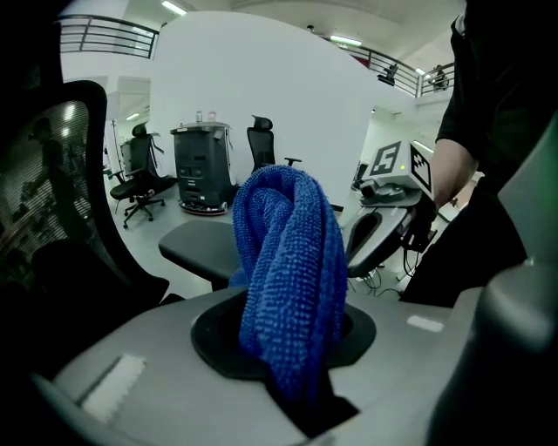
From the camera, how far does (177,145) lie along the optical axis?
1.088m

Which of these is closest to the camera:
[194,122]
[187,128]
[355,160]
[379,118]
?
[187,128]

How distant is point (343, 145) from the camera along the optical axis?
1.536 meters

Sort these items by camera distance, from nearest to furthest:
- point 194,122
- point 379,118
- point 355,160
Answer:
point 194,122
point 355,160
point 379,118

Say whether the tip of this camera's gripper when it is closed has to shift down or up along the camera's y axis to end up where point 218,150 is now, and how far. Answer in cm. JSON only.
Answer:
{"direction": "up", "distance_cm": 80.2}

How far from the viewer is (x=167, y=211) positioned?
4.774 ft

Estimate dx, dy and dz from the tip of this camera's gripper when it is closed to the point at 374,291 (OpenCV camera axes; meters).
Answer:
(0.798, 0.572, 0.795)

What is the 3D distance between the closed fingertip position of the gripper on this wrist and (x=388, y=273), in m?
1.550

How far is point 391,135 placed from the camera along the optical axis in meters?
3.224

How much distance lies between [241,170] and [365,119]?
6.185 ft

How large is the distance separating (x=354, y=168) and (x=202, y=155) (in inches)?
75.79

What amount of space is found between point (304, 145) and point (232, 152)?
3.239 ft

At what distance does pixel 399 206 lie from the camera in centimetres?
12.4

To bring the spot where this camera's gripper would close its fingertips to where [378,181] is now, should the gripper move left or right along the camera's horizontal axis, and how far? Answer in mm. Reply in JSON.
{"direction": "right", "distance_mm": 128}

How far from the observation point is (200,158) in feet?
3.864

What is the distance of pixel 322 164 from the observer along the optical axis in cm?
171.3

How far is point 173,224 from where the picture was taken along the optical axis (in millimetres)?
1279

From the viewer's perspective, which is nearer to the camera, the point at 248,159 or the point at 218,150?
the point at 218,150

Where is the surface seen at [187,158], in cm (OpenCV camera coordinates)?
(-99.8, -64.6, 116.4)

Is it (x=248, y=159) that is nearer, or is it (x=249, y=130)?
(x=249, y=130)

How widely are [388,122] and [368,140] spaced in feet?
3.385

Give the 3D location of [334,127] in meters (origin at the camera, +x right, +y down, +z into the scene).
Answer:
(0.692, -1.187, 1.429)

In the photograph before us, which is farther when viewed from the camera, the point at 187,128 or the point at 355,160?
the point at 355,160

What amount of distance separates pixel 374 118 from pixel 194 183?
5215mm

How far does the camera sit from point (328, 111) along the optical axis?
1.328m

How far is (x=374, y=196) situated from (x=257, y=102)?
77.65 inches

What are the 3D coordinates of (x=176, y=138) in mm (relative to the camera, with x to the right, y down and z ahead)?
(-1121, -863, 1057)
